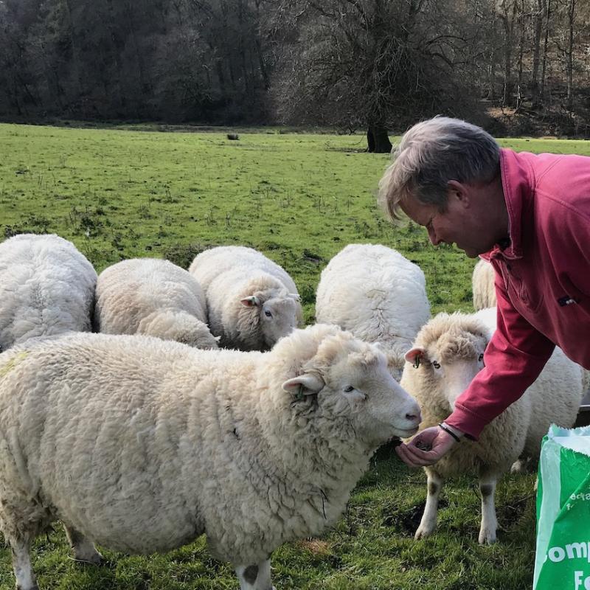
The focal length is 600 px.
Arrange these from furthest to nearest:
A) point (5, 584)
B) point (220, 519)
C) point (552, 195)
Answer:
point (5, 584) > point (220, 519) > point (552, 195)

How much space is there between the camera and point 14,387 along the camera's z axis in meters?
3.31

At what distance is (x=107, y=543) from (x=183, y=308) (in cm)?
325

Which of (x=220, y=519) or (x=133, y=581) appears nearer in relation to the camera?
(x=220, y=519)

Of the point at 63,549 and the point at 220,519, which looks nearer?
the point at 220,519

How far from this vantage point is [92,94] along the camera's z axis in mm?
65312

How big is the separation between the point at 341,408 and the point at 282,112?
3487 cm

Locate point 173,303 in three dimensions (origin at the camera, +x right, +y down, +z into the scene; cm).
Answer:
(-125, 9, 613)

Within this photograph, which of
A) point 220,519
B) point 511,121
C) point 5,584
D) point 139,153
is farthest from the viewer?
point 511,121

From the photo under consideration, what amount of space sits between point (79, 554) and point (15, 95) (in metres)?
68.8

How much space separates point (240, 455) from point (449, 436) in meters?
1.05

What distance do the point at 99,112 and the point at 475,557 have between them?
65804 mm

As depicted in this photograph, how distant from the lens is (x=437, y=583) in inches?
144

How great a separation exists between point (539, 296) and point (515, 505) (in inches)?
111

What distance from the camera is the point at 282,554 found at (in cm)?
391

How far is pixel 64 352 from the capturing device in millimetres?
3434

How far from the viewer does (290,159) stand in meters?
23.5

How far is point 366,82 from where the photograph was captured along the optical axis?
30828 millimetres

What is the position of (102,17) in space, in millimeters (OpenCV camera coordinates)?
(-23000, -33115, 71125)

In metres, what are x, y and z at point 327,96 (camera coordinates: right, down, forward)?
(1.75, -10.82, 32.59)

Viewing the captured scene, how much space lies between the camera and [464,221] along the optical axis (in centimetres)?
205

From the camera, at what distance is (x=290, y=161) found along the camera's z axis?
22.8 metres
